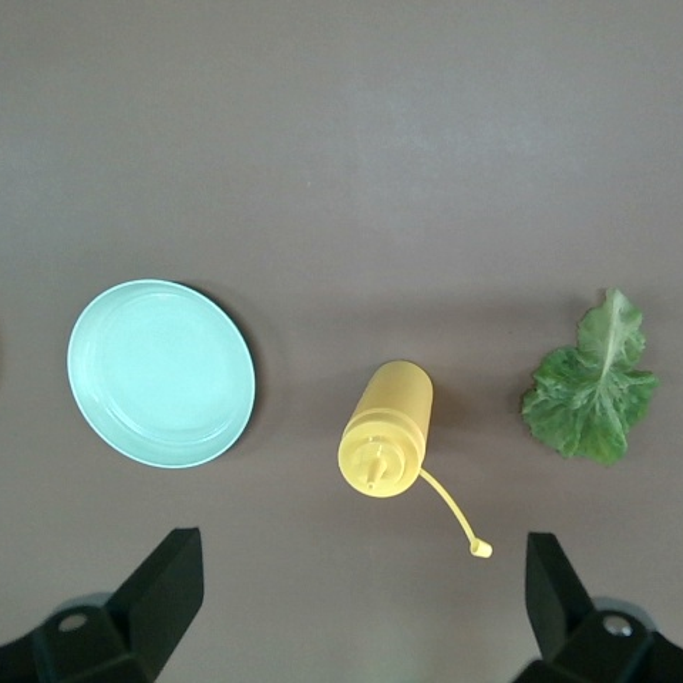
Q1. In the direction the gripper is pointing, how far off is the leaf at (588, 399)?
A1. Something like 36.0 centimeters.

Q2. gripper pushed 43 centimeters where it points... still short of the yellow squeeze bottle at (384, 437)? Answer yes or no.
A2. no

Q3. Are the gripper and the yellow squeeze bottle at (384, 437) aligned to within 5 centimeters? Answer yes or no.
A3. yes

Q4. If the gripper were to line up with the leaf at (588, 399), would it shift left or right?
A4. Right, as far as I can tell.

